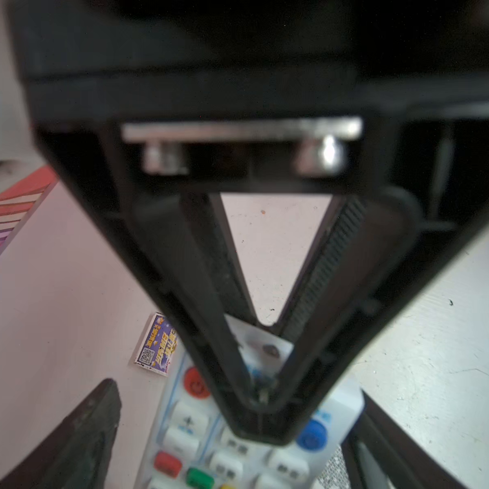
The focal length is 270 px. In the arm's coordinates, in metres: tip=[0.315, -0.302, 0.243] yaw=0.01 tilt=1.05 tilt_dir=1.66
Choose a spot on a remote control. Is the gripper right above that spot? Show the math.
Remote control: at (211, 469)
Spot straight below the gripper: (253, 421)
Offset right in the picture: about -0.003 m
Offset up in the picture: about -0.018 m
Picture right, in the arm's axes = (cos(yaw), sin(yaw)) = (cos(0.01), sin(0.01)) = (1.000, 0.010)
Picture up, in the arm's axes = (-sin(yaw), cos(yaw)) = (-0.010, 1.000)
Move = offset right * picture right + offset up * picture up = -0.003 * (1.000, 0.010) + (-0.018) * (-0.010, 1.000) = (-0.003, -0.018) m
Goal = tip + move = (0.315, -0.302) + (-0.003, -0.018) = (0.312, -0.320) m
Length of the move = sqrt((-0.003)^2 + (-0.018)^2) = 0.018 m
Lined up (within 0.02 m)? 0.018 < 0.02, so yes
